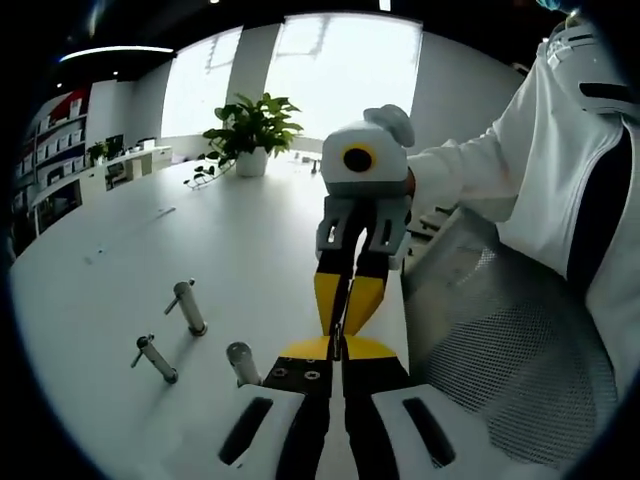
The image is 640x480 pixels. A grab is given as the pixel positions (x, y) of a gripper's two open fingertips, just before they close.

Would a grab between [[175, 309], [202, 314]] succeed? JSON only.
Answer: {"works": true}

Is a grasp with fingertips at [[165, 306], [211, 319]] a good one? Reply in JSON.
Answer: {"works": true}

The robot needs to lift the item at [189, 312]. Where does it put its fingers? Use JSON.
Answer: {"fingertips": [[167, 302], [215, 313]]}

